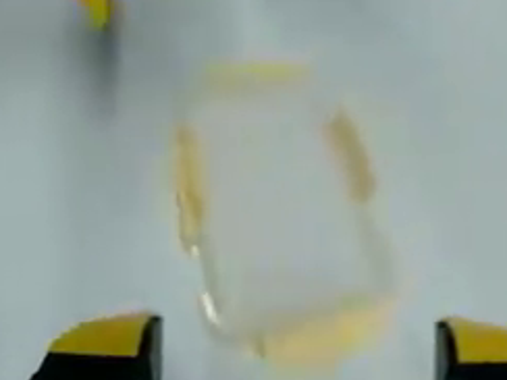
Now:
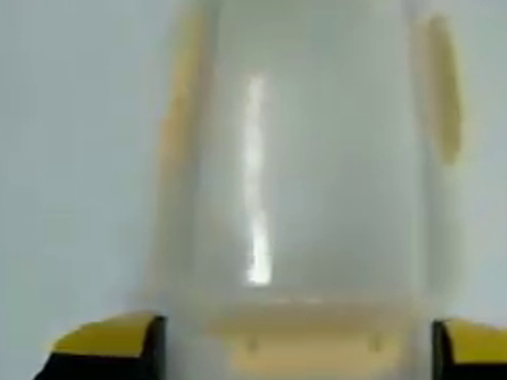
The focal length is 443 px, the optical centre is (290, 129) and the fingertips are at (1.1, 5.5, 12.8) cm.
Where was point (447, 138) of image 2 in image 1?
[366, 196]
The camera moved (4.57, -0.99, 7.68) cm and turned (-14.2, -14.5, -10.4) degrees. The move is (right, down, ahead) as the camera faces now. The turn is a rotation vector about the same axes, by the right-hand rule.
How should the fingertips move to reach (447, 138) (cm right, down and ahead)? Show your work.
Match in image 1: (366, 196)
Lens distortion: too large to triangulate
Depth ≈ 17.4 cm
Right of the camera ≈ 6.4 cm
Down from the camera ≈ 0.4 cm
Offset = (right, down, depth) − fingertips = (6.4, 0.4, 17.4) − (1.1, 5.5, 12.8) = (5.3, -5.1, 4.6) cm
If I closed now, would that point be between the fingertips? no
